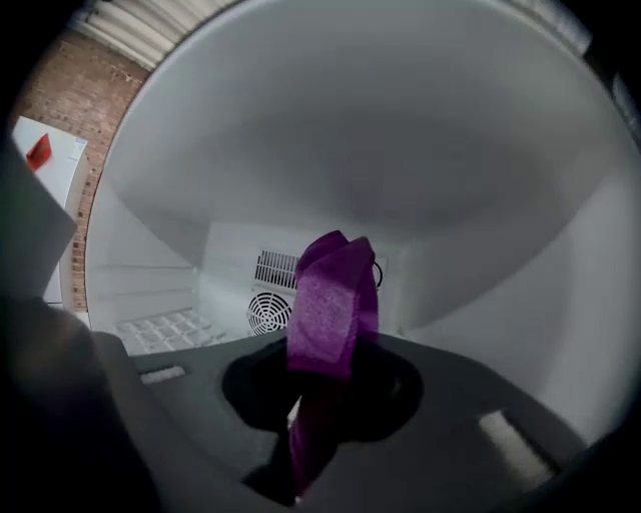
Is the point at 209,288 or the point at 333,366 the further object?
the point at 209,288

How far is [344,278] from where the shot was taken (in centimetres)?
8.5

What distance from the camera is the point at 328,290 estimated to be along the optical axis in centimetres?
8.1

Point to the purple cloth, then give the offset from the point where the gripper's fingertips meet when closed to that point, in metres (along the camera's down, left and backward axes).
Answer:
[331, 300], offset (-0.028, -0.010, 0.027)

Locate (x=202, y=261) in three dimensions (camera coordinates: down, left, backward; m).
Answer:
(0.013, 0.226, -0.234)

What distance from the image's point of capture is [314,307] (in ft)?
0.254

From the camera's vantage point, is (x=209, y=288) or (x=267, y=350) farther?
(x=209, y=288)

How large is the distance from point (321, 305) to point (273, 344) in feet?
0.114

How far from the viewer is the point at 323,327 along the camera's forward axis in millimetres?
73

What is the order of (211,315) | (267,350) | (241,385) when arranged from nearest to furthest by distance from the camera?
(241,385), (267,350), (211,315)

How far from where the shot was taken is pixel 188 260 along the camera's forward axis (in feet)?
0.723

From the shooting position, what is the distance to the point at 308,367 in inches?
2.73

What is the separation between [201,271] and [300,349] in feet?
0.895

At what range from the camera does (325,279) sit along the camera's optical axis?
8.4 centimetres

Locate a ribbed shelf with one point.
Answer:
(165, 332)

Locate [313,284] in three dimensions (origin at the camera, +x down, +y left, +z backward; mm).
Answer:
(17, 6, -83)

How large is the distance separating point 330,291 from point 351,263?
22 millimetres

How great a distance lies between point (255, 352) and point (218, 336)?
0.686 feet

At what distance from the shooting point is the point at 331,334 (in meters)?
0.072
